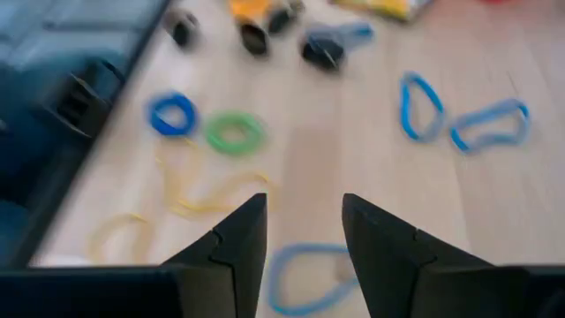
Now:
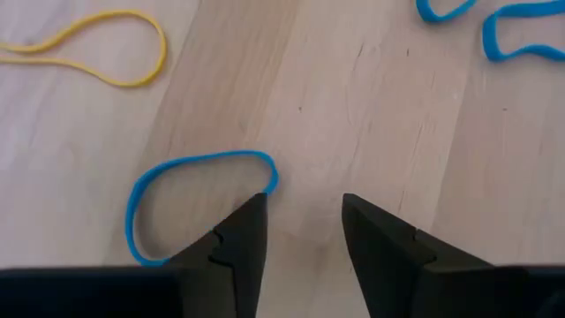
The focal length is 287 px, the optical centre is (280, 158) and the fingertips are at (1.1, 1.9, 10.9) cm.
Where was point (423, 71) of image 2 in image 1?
[425, 168]
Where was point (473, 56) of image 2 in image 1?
[454, 154]
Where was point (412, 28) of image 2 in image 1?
[409, 145]
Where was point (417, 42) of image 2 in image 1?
[415, 153]
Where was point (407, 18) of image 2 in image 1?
[404, 140]
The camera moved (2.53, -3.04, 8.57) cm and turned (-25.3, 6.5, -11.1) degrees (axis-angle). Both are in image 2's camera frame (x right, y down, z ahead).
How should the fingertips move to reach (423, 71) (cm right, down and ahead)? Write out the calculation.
In image 1: (425, 168)
Lens distortion: small
With the camera's turn undone = (425, 168) rotated by (25.3, -6.5, 11.1) degrees = (401, 65)
Disparity in x = 401 − 423 = -22 px
Pixels from centre = 401 − 280 = 121 px
Depth = (focal length × move right − pixels from centre × move ahead) ÷ disparity = (287 × 2.53 − 121 × 8.57) ÷ (-22) = (726.11 − 1036.97) ÷ (-22) = -310.86 ÷ (-22) = 14.1 cm
Right of the camera = (x − centre x) × depth ÷ focal length = (423 − 280) × 14.1 ÷ 287 = 7.0 cm
Down from the camera = (y − centre y) × depth ÷ focal length = (71 − 158) × 14.1 ÷ 287 = -4.3 cm
Offset = (right, down, depth) − fingertips = (7.0, -4.3, 14.1) − (1.1, 1.9, 10.9) = (5.9, -6.2, 3.2) cm
Would the fingertips close on that exact spot? no
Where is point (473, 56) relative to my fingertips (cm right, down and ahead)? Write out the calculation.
In image 1: (454, 154)
Lens distortion: small
With the camera's turn undone = (454, 154) rotated by (25.3, -6.5, 11.1) degrees = (434, 56)
Disparity in x = 434 − 473 = -39 px
Pixels from centre = 434 − 280 = 154 px
Depth = (focal length × move right − pixels from centre × move ahead) ÷ disparity = (287 × 2.53 − 154 × 8.57) ÷ (-39) = (726.11 − 1319.78) ÷ (-39) = -593.67 ÷ (-39) = 15.2 cm
Right of the camera = (x − centre x) × depth ÷ focal length = (473 − 280) × 15.2 ÷ 287 = 10.2 cm
Down from the camera = (y − centre y) × depth ÷ focal length = (56 − 158) × 15.2 ÷ 287 = -5.4 cm
Offset = (right, down, depth) − fingertips = (10.2, -5.4, 15.2) − (1.1, 1.9, 10.9) = (9.1, -7.3, 4.3) cm
Would the fingertips close on that exact spot? no
